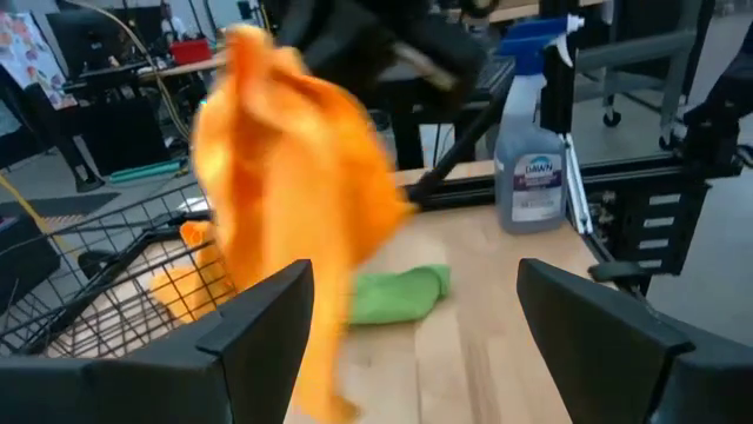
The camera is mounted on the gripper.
Question: Is the orange cloth seen at 194,287 closer to the left or right edge of the photo?
Answer: Left

Question: Which way should the gripper drift, left or right, to steer clear of the orange cloth seen at 194,287?
Answer: Right

